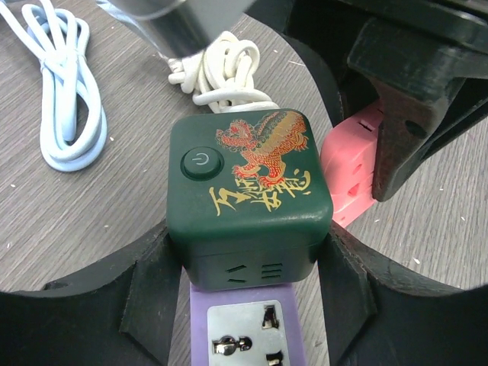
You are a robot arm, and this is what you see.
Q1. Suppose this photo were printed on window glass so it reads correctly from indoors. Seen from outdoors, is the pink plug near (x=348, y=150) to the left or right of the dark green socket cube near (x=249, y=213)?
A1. left

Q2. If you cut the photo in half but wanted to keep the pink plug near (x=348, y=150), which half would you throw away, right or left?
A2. left

